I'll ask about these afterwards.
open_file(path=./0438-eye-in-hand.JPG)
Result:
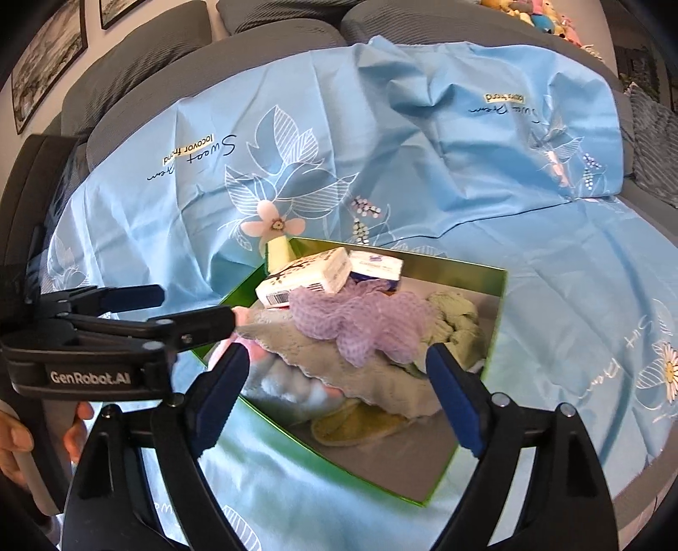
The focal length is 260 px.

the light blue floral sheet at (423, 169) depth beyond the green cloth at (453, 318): 0.16 metres.
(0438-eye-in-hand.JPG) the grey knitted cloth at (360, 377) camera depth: 0.18 metres.
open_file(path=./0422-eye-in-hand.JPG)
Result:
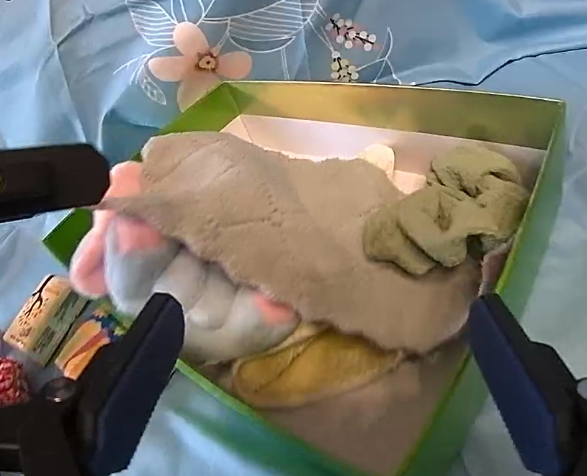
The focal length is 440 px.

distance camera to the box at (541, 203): 0.17 metres.
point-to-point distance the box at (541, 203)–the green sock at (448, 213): 0.04 metres.
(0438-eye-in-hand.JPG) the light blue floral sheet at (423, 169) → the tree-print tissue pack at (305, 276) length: 0.29 metres.
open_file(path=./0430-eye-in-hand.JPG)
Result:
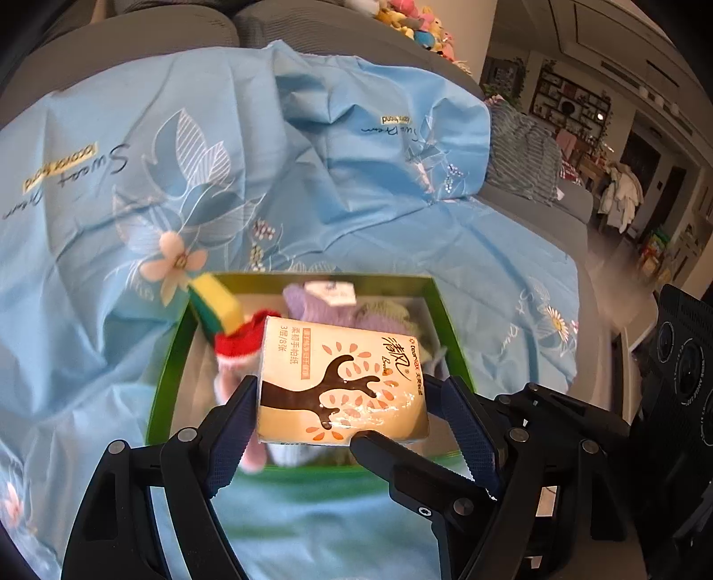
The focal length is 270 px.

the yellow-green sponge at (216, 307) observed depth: 0.22 metres.
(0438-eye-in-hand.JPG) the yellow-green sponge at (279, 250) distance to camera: 0.28 metres.
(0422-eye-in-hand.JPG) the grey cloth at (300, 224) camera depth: 0.19 metres.
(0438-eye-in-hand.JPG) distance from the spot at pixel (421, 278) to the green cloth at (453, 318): 0.06 metres.
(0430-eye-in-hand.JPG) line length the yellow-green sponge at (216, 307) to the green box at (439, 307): 0.22 metres.
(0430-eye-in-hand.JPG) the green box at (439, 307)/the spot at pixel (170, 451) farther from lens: The green box at (439, 307).
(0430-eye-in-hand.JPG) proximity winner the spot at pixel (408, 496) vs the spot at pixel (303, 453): The spot at pixel (408, 496).
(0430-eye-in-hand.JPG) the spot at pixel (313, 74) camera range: 0.31 metres.
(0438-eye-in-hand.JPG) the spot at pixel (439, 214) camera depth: 0.42 metres.
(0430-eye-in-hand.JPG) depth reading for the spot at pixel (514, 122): 0.93 metres.
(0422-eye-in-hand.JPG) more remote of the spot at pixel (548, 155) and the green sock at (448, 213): The green sock at (448, 213).
